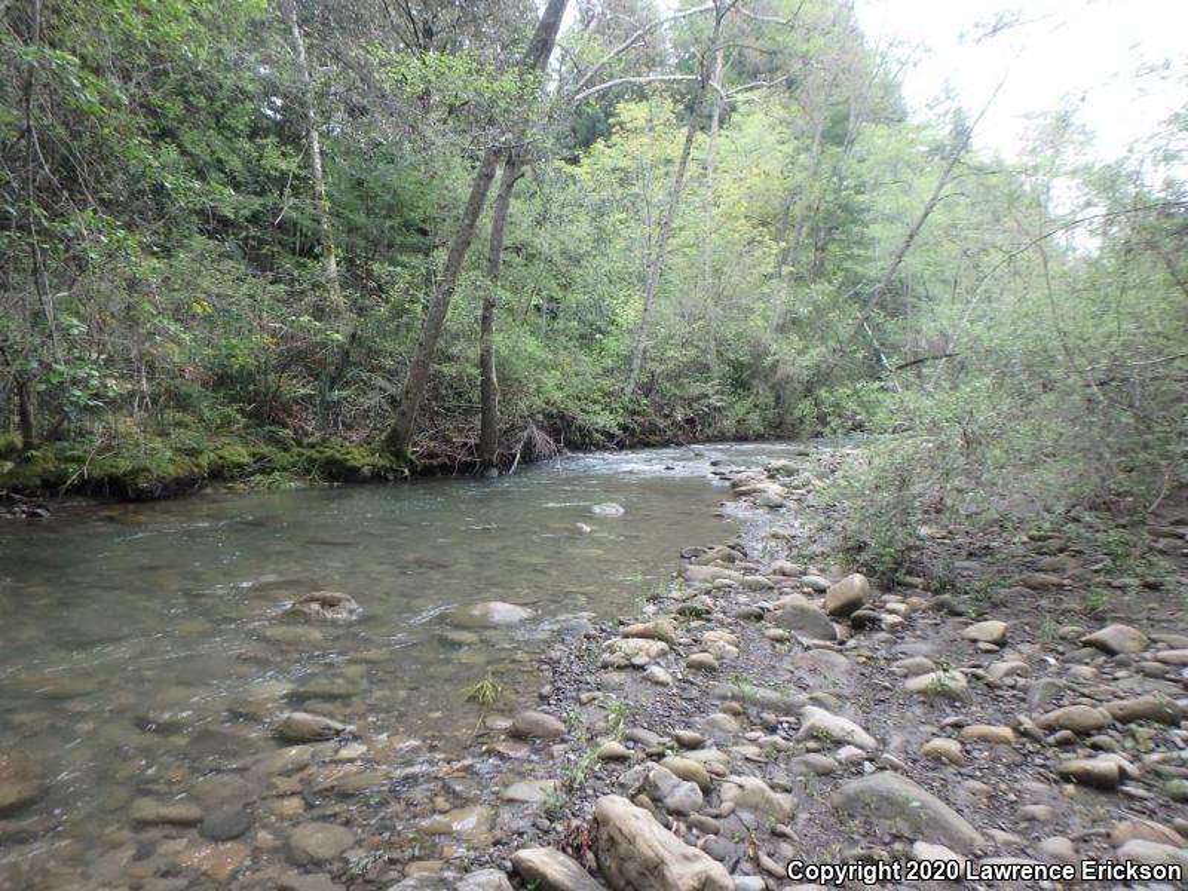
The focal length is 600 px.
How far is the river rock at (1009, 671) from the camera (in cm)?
329.5
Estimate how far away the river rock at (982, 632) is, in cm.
375.0
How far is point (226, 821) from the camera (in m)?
2.252
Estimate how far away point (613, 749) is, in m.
2.639
